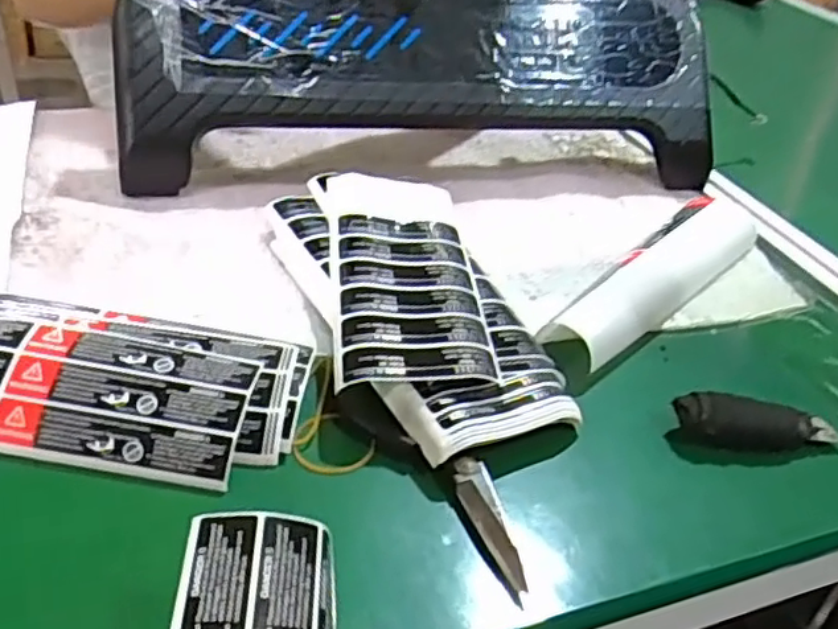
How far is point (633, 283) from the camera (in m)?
0.550
